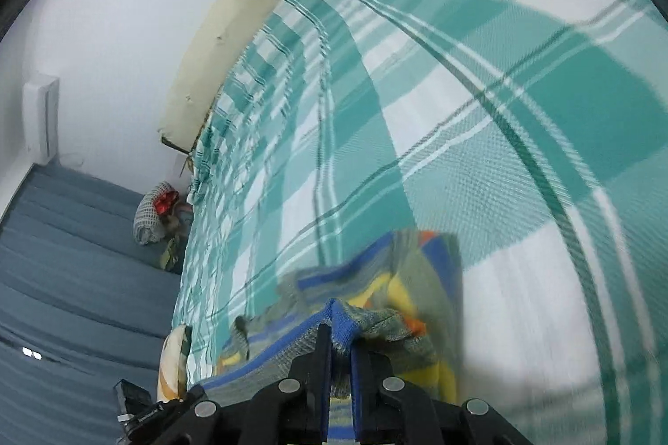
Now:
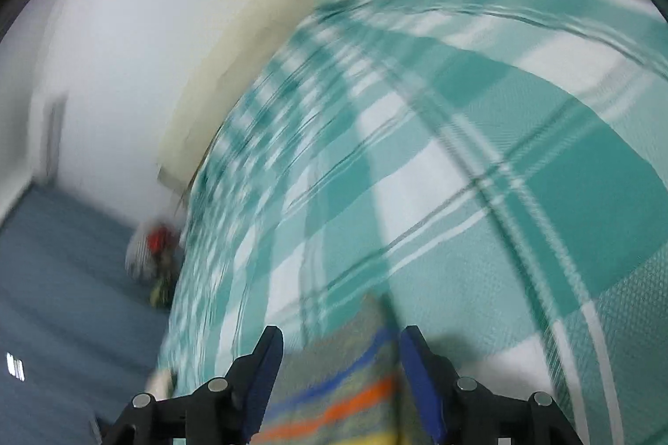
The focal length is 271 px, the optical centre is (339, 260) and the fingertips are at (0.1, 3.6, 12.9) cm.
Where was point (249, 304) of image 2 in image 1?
[261, 240]
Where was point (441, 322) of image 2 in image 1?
[454, 216]
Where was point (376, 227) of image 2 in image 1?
[388, 143]
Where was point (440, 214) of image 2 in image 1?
[448, 124]
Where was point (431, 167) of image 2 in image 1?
[438, 87]
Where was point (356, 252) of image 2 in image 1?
[369, 168]
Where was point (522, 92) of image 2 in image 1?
[519, 23]
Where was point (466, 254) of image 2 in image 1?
[477, 154]
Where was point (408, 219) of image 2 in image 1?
[419, 132]
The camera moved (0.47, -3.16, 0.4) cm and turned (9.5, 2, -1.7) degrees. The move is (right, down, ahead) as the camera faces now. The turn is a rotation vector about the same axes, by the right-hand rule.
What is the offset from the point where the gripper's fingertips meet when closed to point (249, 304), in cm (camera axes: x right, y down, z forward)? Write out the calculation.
Same point in image 1: (261, 240)
Lens distortion: too large to triangulate
Depth ≈ 35.5 cm
Right of the camera ≈ -12.4 cm
Down from the camera ≈ 6.1 cm
Offset = (right, down, depth) − fingertips = (-12.4, 6.1, 35.5) − (0.1, 3.6, 12.9) = (-12.5, 2.5, 22.6) cm
Between the fingers? no
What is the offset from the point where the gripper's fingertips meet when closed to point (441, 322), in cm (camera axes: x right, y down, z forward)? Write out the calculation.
Same point in image 1: (454, 216)
Lens distortion: too large to triangulate
Depth ≈ 13.1 cm
Right of the camera ≈ 5.3 cm
Down from the camera ≈ 3.2 cm
Offset = (right, down, depth) − fingertips = (5.3, 3.2, 13.1) − (0.1, 3.6, 12.9) = (5.2, -0.4, 0.2) cm
Between the fingers? no
